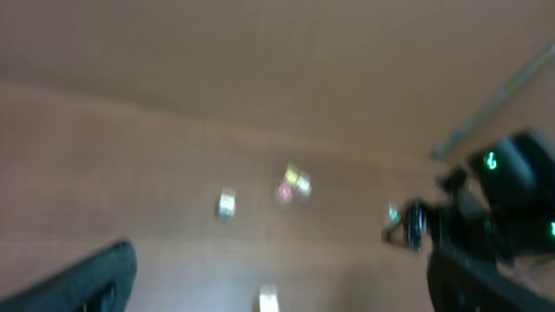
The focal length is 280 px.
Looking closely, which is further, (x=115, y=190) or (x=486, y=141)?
(x=486, y=141)

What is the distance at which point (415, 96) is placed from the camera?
2.822 ft

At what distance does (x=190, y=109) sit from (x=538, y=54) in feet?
3.343

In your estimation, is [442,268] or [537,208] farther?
[537,208]

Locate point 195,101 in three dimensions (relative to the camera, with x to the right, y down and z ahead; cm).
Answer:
(-22.0, -14.6, 74.9)

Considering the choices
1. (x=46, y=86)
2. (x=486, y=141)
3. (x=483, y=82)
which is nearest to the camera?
(x=46, y=86)

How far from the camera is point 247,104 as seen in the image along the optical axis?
2.563 ft

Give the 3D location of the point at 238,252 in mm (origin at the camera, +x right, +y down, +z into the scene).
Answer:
(-75, 183, 537)

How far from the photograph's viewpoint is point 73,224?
0.462 m

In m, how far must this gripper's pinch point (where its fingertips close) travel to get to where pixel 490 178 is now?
0.310

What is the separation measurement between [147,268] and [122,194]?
0.154 metres

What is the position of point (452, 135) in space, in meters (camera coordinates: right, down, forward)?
(0.630, -0.076, 1.012)

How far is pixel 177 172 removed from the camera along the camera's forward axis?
61.1 cm

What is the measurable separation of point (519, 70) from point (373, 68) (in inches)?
19.16

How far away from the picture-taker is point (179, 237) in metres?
0.515

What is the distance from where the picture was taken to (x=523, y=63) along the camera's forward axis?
0.834 m

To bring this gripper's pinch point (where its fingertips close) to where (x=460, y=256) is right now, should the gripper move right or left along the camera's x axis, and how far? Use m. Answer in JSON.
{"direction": "right", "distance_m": 0.053}

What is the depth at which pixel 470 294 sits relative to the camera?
7.4 cm

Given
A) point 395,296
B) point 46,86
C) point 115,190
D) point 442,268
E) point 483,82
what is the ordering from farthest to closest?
point 483,82
point 46,86
point 395,296
point 115,190
point 442,268

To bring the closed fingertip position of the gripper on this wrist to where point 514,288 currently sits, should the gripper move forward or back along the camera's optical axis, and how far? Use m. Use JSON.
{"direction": "back", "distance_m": 0.031}

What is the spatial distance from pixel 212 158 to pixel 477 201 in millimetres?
526

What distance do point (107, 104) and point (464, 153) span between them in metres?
1.174

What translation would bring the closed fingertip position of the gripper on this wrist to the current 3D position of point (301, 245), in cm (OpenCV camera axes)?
(5.0, 15.6, 50.4)

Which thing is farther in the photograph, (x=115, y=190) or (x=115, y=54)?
(x=115, y=54)

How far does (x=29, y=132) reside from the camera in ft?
1.791

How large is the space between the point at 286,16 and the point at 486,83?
2.218 ft

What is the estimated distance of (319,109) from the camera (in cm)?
83.5
